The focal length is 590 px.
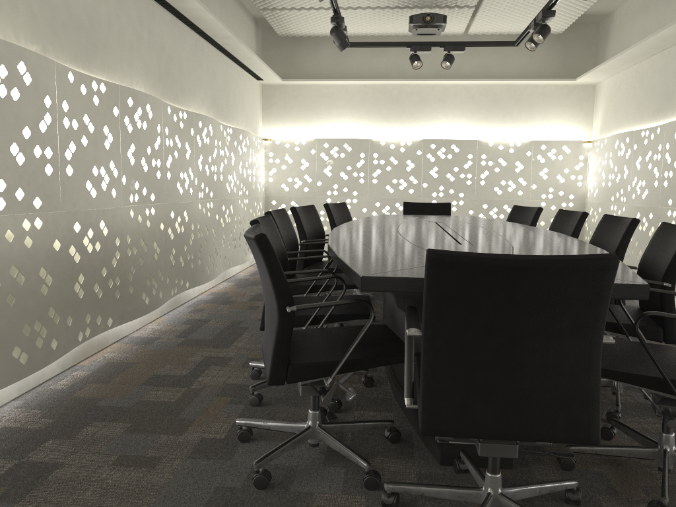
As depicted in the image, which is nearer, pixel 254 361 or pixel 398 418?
pixel 398 418

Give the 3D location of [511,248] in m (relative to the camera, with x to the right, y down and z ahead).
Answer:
(0.68, -0.02, 2.30)

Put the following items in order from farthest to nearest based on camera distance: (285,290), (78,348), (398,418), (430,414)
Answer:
(78,348)
(398,418)
(285,290)
(430,414)

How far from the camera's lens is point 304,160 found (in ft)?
22.3

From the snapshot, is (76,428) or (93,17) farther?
(93,17)

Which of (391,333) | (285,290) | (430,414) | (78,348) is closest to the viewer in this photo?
(430,414)

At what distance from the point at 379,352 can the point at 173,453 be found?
777mm

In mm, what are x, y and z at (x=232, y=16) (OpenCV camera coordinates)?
(-984, -2199, 5439)

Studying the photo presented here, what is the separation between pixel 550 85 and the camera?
6.44m

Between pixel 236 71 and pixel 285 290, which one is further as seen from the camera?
pixel 236 71

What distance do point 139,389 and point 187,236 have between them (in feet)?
6.06

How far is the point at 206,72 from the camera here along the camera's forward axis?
4743 millimetres

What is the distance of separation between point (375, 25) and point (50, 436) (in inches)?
199

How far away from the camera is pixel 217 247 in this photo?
496cm

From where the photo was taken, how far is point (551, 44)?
21.0 feet

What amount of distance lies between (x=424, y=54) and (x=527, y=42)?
96.2 inches

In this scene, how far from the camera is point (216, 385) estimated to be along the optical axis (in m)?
2.60

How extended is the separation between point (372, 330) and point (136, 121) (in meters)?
2.07

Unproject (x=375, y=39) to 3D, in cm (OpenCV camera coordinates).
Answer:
(42, -239, 656)

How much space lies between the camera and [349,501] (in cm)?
167

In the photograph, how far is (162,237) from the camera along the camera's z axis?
3778 millimetres

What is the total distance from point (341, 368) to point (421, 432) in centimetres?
41

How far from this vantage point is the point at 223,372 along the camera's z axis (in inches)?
109
